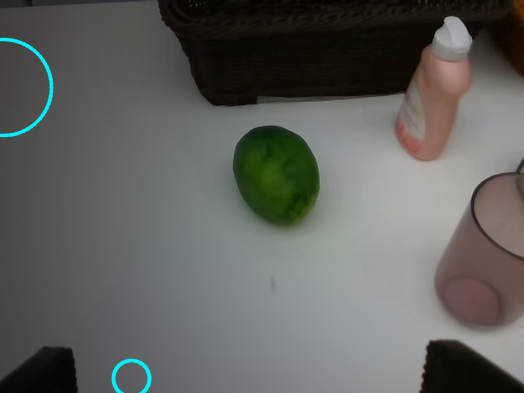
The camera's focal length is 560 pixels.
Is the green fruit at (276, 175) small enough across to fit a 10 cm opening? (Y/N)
Y
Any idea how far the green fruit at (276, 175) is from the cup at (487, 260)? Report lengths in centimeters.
15.6 cm
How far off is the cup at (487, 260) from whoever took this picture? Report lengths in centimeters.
33.7 cm
